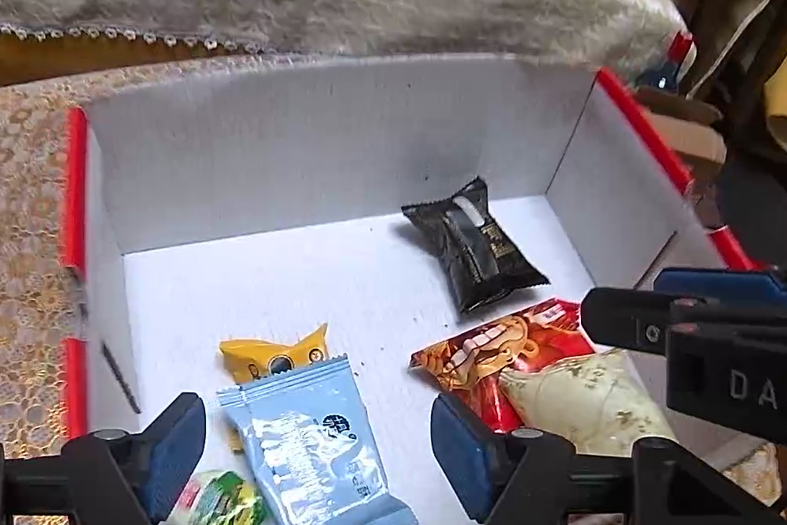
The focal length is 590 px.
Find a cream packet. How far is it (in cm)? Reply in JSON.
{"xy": [586, 410], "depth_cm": 21.3}
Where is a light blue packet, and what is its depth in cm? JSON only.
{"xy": [318, 465], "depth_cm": 23.5}
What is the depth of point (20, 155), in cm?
37.0
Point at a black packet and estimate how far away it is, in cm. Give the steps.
Pixel: (476, 252)
Edge pixels: (447, 198), (505, 298)
Span in the image = sqrt((505 - 447)^2 + (298 - 198)^2) = 116 px
Real span ≈ 6.4 cm
Distance from the camera = focal length * real span / span in the image = 590 * 6.4 / 116 = 32.6 cm
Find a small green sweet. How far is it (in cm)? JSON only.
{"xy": [217, 504], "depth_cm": 23.4}
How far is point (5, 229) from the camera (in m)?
0.33
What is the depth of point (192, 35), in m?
0.89
